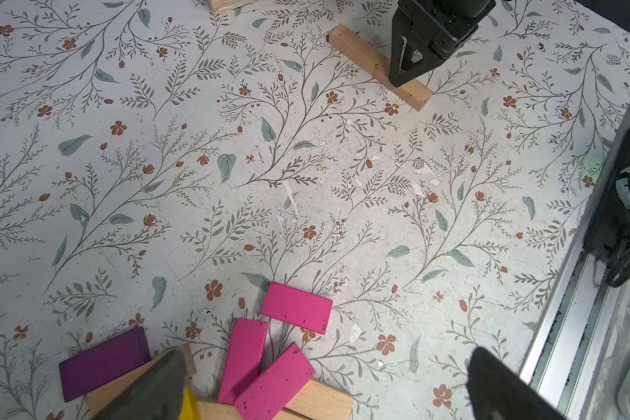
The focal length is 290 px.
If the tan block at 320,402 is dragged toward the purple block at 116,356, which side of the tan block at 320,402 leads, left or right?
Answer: Left
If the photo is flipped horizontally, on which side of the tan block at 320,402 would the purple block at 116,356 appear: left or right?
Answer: Right
